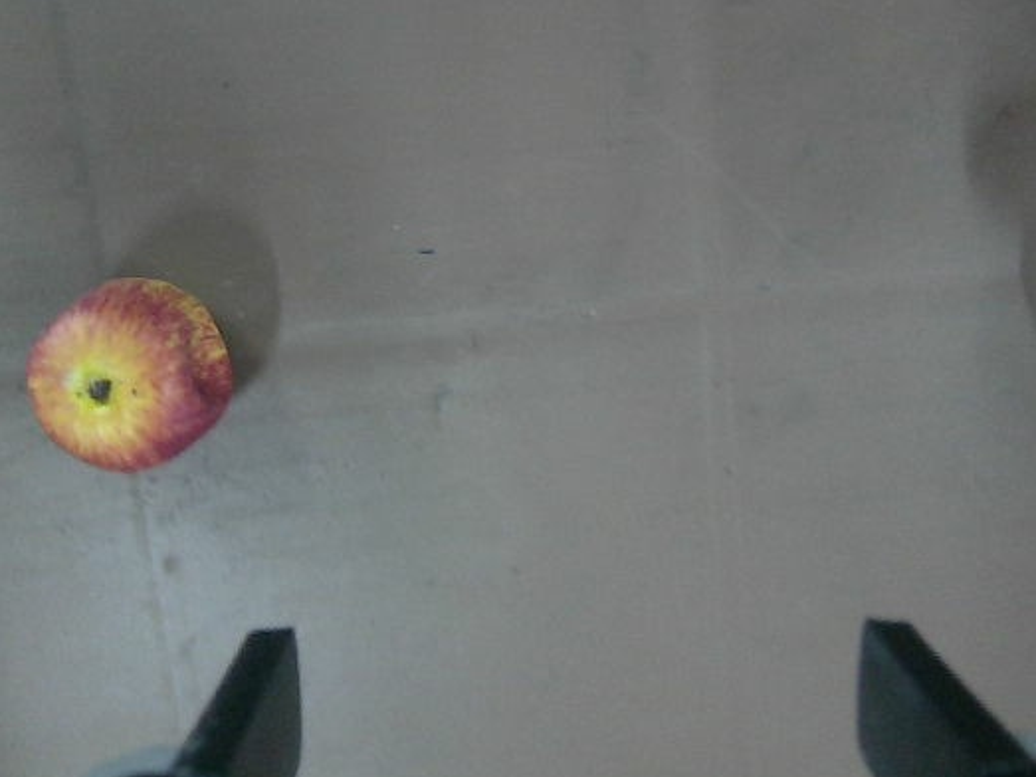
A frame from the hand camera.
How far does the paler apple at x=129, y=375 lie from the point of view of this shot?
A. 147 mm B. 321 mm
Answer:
B
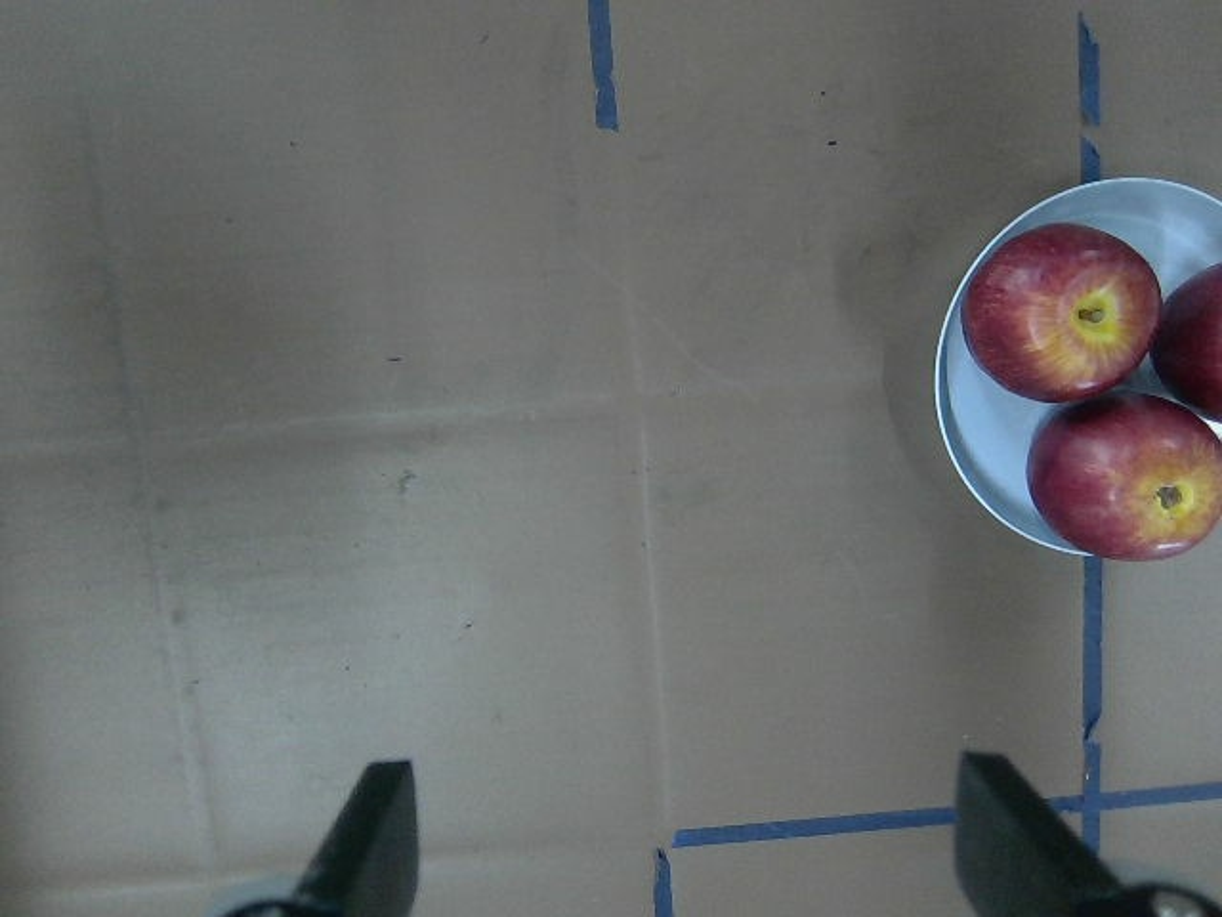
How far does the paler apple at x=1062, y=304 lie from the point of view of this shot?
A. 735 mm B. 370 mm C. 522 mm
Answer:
B
